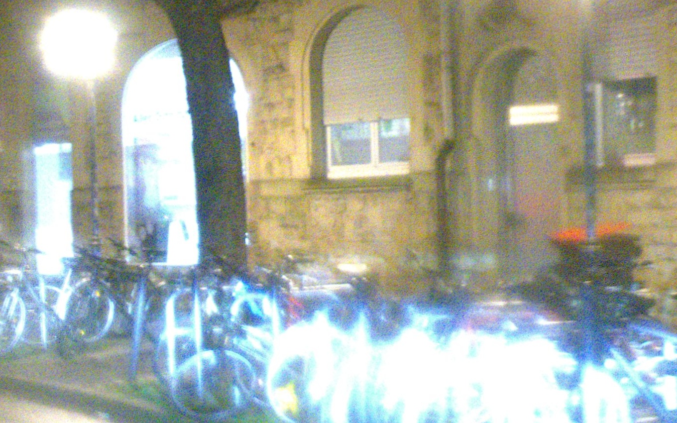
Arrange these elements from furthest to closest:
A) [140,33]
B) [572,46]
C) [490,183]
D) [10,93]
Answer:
[10,93], [140,33], [490,183], [572,46]

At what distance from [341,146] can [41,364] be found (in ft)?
17.2

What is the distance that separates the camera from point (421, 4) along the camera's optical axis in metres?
19.3

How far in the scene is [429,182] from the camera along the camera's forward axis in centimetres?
1923

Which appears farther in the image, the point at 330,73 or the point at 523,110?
the point at 330,73

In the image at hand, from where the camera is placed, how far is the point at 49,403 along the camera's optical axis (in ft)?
48.4

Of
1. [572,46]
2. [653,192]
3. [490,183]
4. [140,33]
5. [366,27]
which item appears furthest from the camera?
[140,33]

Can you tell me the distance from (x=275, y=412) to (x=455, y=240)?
26.3 ft

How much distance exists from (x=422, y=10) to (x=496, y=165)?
83.4 inches

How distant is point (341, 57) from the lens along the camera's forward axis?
2100 centimetres

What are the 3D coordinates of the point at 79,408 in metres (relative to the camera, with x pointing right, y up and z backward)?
(-2.11, -1.60, -13.90)

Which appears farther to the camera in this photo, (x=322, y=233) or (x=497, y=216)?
(x=322, y=233)

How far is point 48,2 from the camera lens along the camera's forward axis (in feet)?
83.8

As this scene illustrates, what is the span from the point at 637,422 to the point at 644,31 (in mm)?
8834

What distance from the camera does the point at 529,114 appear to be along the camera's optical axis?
18280 mm

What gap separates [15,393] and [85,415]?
186 cm

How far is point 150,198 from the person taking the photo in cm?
2406

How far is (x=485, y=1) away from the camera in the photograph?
1844 centimetres

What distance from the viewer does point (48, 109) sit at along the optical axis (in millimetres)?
25941

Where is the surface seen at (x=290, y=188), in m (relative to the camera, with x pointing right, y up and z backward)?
(-0.61, 0.29, -21.65)

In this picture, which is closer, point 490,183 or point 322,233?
point 490,183

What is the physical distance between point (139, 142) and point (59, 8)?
2625 millimetres

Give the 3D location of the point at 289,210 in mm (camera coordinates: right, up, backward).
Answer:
(-617, 7, -21689)
